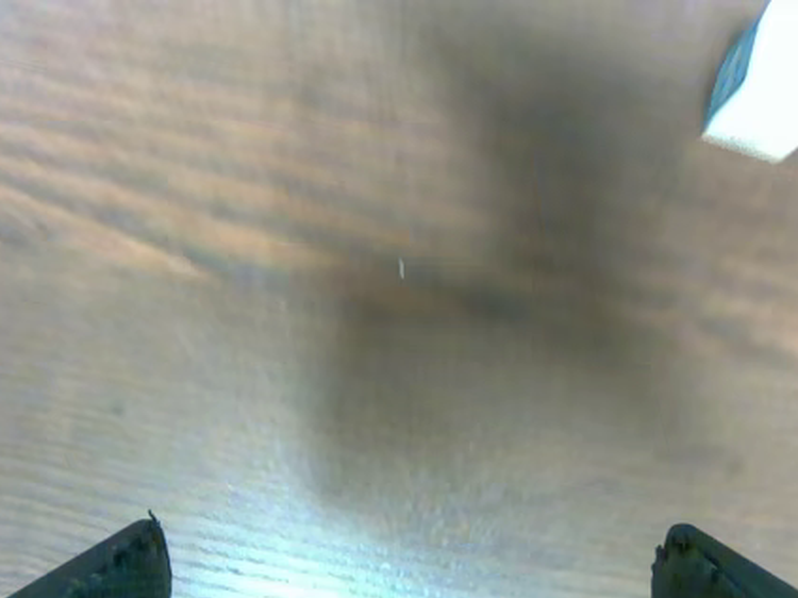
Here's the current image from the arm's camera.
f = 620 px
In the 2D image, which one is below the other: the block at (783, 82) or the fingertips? the fingertips
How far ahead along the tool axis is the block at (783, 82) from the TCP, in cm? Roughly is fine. 14cm
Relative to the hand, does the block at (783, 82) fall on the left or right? right
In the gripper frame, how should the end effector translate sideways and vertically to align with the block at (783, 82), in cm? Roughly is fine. right by 12cm, then up by 6cm
